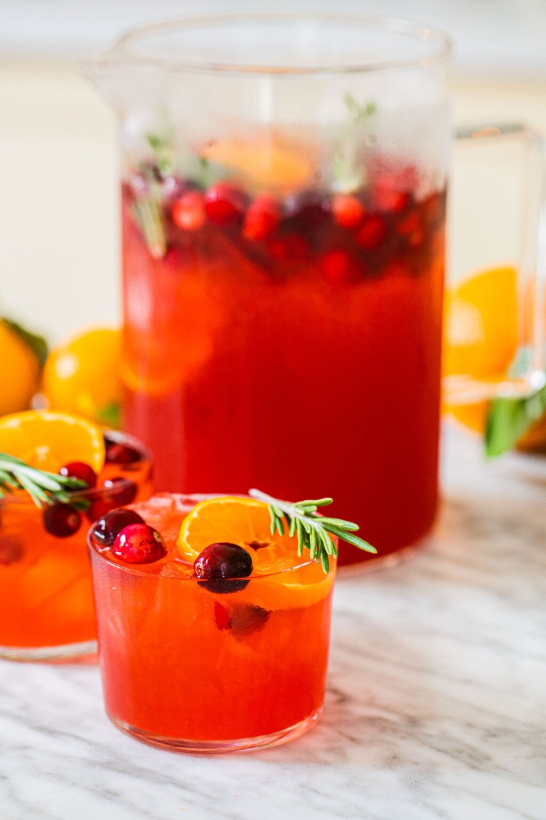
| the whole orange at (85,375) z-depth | 78.5 cm |
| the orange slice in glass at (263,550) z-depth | 53.8 cm |
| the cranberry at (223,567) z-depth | 51.4 cm |
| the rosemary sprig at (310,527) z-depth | 53.6 cm |
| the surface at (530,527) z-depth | 72.3 cm |
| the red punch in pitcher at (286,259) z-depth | 62.2 cm |
